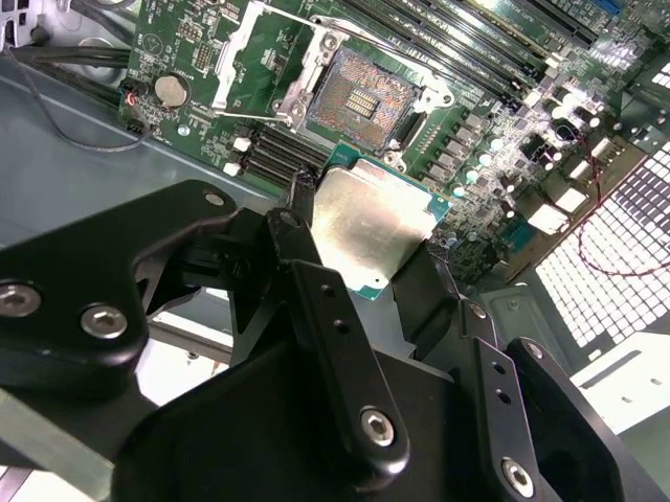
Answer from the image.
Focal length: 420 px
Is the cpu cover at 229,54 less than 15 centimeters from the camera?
No.
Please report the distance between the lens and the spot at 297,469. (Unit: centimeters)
Roughly 6.1 centimeters.
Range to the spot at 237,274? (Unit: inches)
It's about 4.3 inches away.
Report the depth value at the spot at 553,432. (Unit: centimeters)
The spot at 553,432 sits about 9.6 centimeters away.
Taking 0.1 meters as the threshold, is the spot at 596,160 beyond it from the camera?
Yes.
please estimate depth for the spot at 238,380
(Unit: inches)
Approximately 2.8 inches.
